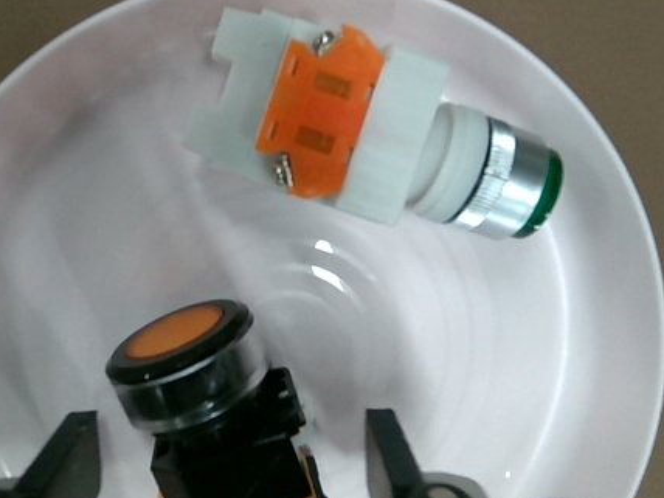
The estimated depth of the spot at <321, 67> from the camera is 122 millimeters.
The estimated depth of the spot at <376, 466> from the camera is 143 millimeters.
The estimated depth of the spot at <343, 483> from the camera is 163 millimeters.
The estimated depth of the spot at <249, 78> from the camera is 127 millimeters.
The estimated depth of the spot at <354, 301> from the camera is 156 millimeters.
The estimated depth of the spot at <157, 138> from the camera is 138 millimeters.
